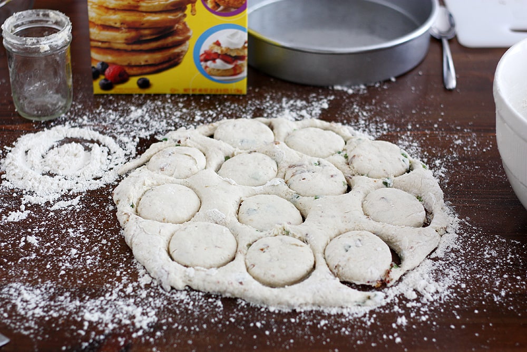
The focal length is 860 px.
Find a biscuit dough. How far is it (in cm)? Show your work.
Position in the image: (280, 215)
Edges: (116, 205), (448, 223)
Span in pixels = √((448 − 116)² + (223 − 205)²) = 332 px
Real span ≈ 30.0 cm
Depth = focal length × real span ÷ span in pixels = 860 × 30.0 ÷ 332 = 77.7 cm
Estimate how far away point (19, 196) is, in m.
0.80
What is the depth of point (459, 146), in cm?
88.1
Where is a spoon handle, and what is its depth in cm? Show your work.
Position in the image: (448, 66)
Edges: (444, 37), (450, 89)
Span in pixels = √((450 − 444)² + (89 − 37)²) = 52 px
Real span ≈ 6.1 cm
Depth = focal length × real span ÷ span in pixels = 860 × 6.1 ÷ 52 = 100.9 cm
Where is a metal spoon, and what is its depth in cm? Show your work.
Position in the image: (445, 35)
Edges: (441, 6), (450, 88)
Span in pixels = √((450 − 441)² + (88 − 6)²) = 82 px
Real span ≈ 10.1 cm
Depth = focal length × real span ÷ span in pixels = 860 × 10.1 ÷ 82 = 105.9 cm
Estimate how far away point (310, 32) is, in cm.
103.2
